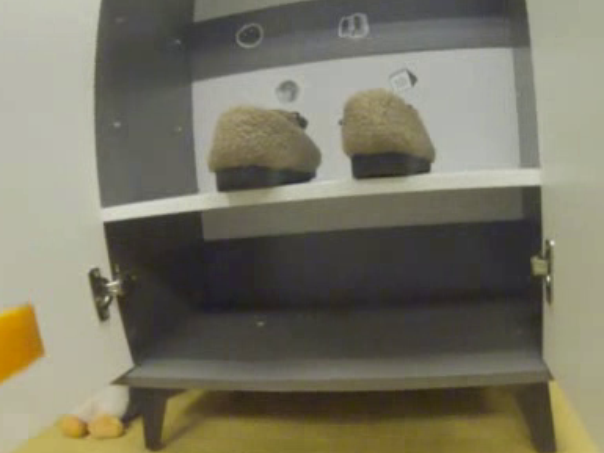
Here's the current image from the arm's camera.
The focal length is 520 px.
> Which sits closer to the camera, pixel 403,348 or pixel 444,383, in this frame?
[1] pixel 444,383
[2] pixel 403,348
[1] pixel 444,383
> Identify the one closer to the camera: pixel 13,414 or pixel 413,334.
[1] pixel 13,414
[2] pixel 413,334
[1] pixel 13,414
> Which one is less deep in the scene, pixel 220,295 or pixel 74,364?
[1] pixel 74,364
[2] pixel 220,295
[1] pixel 74,364
> What's the distance to pixel 535,420 from the camera position?
[1] 0.460 metres
[2] 1.002 metres
[1] 0.460 metres
> Tell me how far it is between pixel 444,383 and pixel 413,334.
[1] 0.073 metres
[2] 0.113 metres
[2] 0.113 metres
> How far does pixel 74,364 sit from pixel 220,295?
[1] 0.238 metres
[2] 0.347 metres
[2] 0.347 metres
